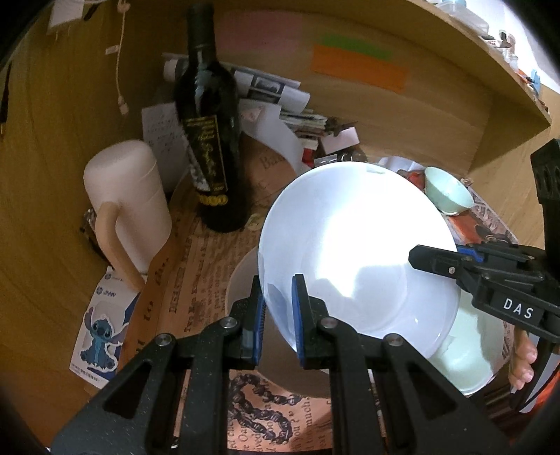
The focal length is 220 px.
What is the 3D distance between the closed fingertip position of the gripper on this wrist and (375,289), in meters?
0.077

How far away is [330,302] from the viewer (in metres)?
0.142

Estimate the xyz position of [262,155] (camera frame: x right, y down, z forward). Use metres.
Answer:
(-0.024, -0.097, 0.289)

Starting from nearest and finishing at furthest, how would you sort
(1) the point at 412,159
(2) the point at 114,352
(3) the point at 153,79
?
(2) the point at 114,352
(3) the point at 153,79
(1) the point at 412,159

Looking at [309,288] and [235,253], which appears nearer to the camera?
[309,288]

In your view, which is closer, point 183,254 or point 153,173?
point 153,173

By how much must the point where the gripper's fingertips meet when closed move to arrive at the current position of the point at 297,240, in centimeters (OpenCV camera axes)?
(1.3, -2.4, 1.7)

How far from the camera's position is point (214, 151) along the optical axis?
208mm

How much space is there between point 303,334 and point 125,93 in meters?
0.289

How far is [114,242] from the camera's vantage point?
13.3 centimetres

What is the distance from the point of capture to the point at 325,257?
0.510 ft

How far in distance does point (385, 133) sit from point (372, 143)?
0.130 feet

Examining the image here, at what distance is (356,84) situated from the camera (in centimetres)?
34.7

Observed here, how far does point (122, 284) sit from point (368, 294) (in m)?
0.240

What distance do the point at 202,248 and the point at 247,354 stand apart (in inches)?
8.70

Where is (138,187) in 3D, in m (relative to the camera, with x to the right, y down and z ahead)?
(-0.124, -0.032, 0.158)

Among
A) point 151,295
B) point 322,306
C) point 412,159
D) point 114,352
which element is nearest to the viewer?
point 322,306

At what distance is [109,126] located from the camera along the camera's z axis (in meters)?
0.162

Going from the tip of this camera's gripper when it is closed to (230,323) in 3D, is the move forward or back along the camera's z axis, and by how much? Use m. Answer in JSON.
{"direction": "back", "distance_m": 0.054}

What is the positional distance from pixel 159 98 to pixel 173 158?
0.098 m

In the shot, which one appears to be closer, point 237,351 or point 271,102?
point 237,351

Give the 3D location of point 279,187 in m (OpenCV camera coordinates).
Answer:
(0.000, -0.052, 0.301)

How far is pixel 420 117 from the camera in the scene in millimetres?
378

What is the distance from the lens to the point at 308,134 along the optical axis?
0.319 meters

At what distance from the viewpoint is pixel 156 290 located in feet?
0.631

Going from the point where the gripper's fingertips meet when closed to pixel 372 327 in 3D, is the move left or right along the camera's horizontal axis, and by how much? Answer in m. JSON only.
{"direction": "right", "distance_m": 0.068}

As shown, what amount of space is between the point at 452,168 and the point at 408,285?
0.552 m
